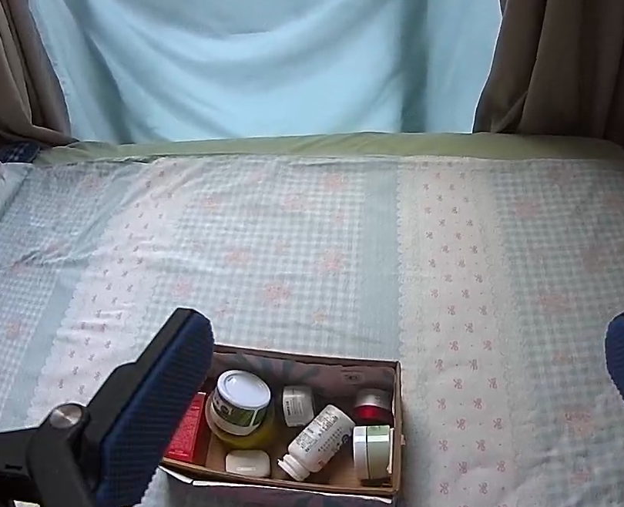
Is point (36, 36) nearer than 26 inches to the camera or not?
no
What distance separates point (238, 387) from the camera?
It's about 22.6 inches away.
Give an estimate of the distance between point (491, 123) and point (36, 36).
Looks like 48.8 inches.
Of the two, point (417, 8) and point (303, 386), which one is farther back?
That's point (417, 8).
What is the depth value of point (491, 123)?
The camera is 38.7 inches from point (491, 123).
Please determine how far apart point (396, 324) and point (238, 387) are.
Around 10.0 inches, point to point.
distance camera point (396, 324)
Its depth is about 27.1 inches.
Find the real distance, not the image one, between point (303, 386) and point (417, 8).
roughly 33.3 inches
